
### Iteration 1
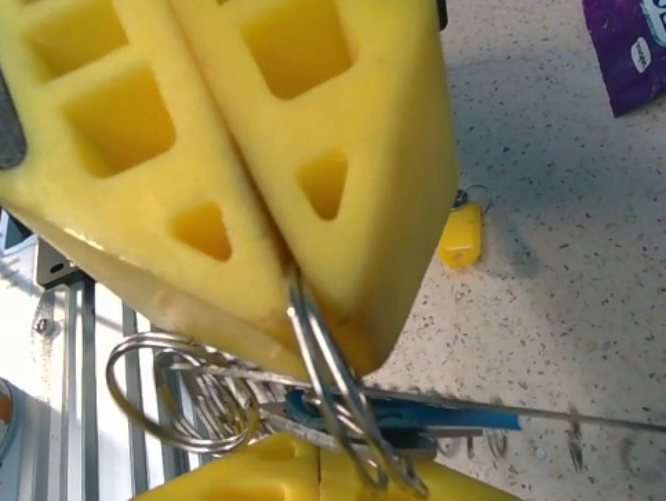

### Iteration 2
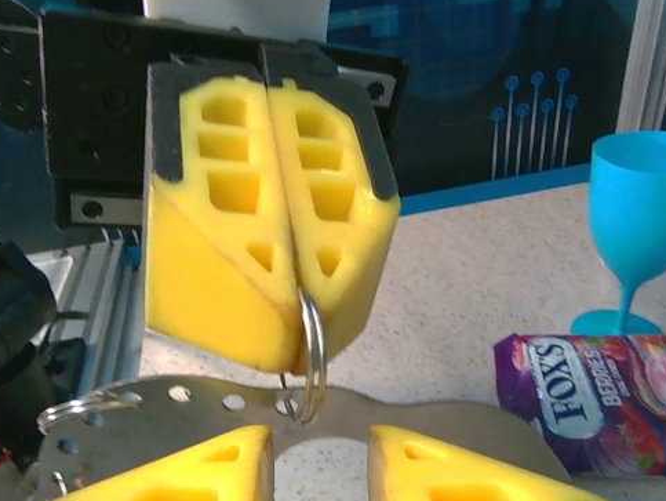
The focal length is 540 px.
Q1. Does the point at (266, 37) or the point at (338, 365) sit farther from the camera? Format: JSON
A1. {"value": "point at (338, 365)"}

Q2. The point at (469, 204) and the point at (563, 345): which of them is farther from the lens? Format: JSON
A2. {"value": "point at (469, 204)"}

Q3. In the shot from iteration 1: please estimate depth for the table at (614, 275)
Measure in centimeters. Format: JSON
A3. {"value_cm": 26.3}

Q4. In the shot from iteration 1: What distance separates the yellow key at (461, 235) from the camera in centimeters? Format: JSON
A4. {"value_cm": 28.7}

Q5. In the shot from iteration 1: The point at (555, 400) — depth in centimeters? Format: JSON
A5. {"value_cm": 24.0}

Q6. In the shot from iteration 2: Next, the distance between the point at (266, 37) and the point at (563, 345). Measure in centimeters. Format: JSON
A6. {"value_cm": 35.6}

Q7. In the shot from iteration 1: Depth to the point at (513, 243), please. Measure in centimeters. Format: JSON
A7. {"value_cm": 28.7}

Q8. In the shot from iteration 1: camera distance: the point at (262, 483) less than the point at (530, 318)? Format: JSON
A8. {"value": true}

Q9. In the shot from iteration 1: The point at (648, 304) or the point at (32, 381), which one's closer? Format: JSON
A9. {"value": "point at (648, 304)"}

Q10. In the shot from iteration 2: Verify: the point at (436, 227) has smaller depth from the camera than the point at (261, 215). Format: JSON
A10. {"value": false}

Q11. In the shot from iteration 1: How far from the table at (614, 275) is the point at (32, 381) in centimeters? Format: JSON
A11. {"value_cm": 33.6}

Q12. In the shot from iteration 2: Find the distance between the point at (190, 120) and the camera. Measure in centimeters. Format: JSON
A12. {"value_cm": 10.8}

